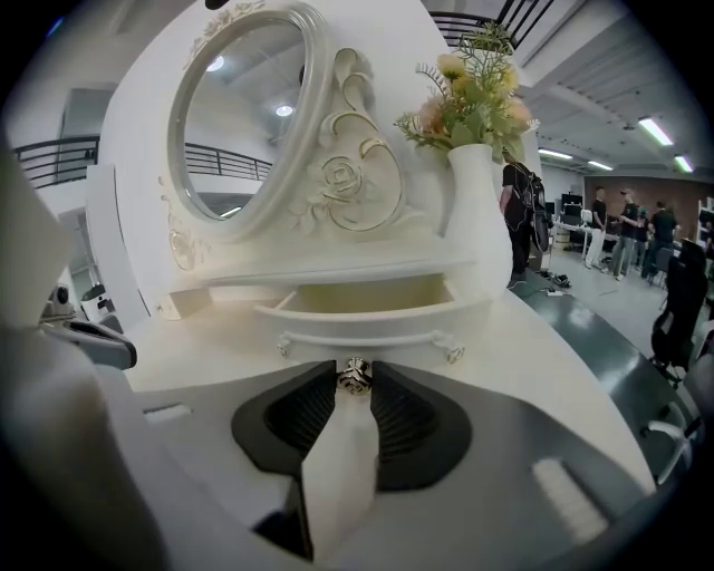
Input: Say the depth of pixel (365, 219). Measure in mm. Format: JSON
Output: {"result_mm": 255}
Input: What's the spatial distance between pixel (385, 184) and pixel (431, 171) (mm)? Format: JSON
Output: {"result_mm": 82}
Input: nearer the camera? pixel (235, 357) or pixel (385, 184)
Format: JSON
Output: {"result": "pixel (235, 357)"}
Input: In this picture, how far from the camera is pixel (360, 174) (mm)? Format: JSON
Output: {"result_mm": 227}
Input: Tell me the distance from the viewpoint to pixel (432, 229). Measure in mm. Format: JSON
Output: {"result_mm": 248}
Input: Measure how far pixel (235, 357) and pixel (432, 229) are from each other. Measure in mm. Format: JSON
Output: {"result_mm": 347}
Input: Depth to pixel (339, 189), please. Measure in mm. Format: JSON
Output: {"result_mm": 238}
